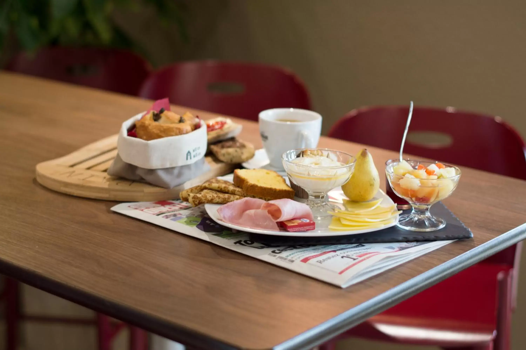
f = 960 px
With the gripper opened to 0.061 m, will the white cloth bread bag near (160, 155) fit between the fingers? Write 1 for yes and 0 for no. 0
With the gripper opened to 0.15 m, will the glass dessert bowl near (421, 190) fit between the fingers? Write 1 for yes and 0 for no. 1
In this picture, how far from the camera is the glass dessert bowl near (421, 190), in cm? Roughly 118.9 cm.
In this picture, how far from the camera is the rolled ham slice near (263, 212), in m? Maybe 1.166 m.
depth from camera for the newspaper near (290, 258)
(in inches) The newspaper near (290, 258) sits about 43.8 in away.
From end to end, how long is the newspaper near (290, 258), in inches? Maybe 15.7 in.
